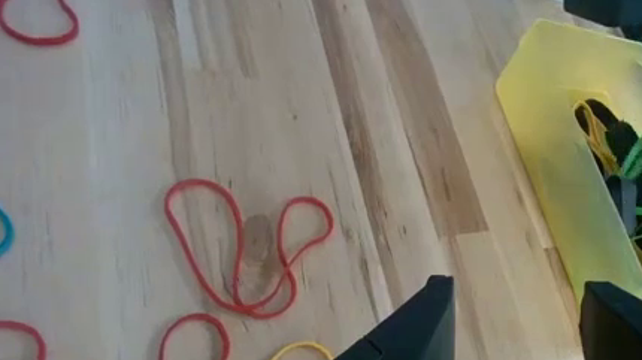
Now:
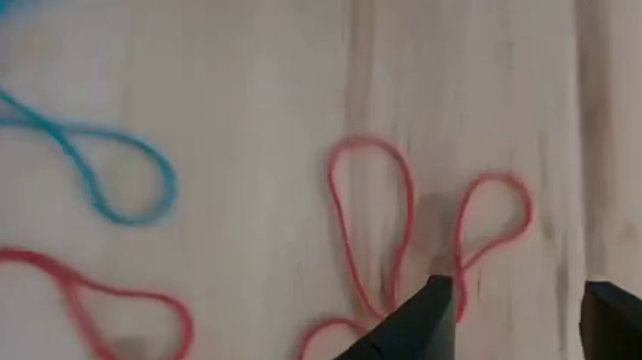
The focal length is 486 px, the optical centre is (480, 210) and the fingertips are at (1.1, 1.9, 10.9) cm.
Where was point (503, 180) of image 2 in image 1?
[308, 202]
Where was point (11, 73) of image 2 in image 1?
out of view
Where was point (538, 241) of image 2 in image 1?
[341, 240]
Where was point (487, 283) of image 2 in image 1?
[308, 272]
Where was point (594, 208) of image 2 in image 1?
[376, 216]
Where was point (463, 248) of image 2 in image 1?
[286, 251]
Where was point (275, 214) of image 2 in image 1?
[119, 242]
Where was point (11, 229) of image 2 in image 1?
out of view
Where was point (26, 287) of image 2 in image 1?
out of view
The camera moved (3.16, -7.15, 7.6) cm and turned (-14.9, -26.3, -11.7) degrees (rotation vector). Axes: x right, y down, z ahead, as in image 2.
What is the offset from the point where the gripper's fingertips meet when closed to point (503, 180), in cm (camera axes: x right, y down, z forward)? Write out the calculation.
Match in image 1: (308, 202)
Lens distortion: small
Corrected for the turn = (308, 202) rotated by (14.9, 26.3, 11.7) degrees = (554, 62)
Parallax in y = 62 - 180 = -118 px
Pixels from centre = 62 - 210 = -148 px
Depth = (focal length * move down - pixels from centre * move ahead) / parallax = (486 * (-7.15) - (-148) * 7.6) / (-118) = (-3474.9 - (-1124.8)) / (-118) = -2350.1 / (-118) = 19.9 cm
Right of the camera = (x - centre x) * depth / focal length = (503 - 480) * 19.9 / 486 = 0.9 cm
Down from the camera = (y - centre y) * depth / focal length = (180 - 210) * 19.9 / 486 = -1.2 cm
Offset = (right, down, depth) - fingertips = (0.9, -1.2, 19.9) - (1.1, 1.9, 10.9) = (-0.2, -3.1, 9.0) cm
Between the fingers? no
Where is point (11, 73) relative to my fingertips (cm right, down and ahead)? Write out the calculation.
Match in image 1: out of view, so can't triangulate
Depth by eye: about 16.7 cm
Right of the camera: about -16.4 cm
Down from the camera: about -4.7 cm
Offset = (right, down, depth) - fingertips = (-16.4, -4.7, 16.7) - (1.1, 1.9, 10.9) = (-17.5, -6.6, 5.8) cm
Between the fingers? no
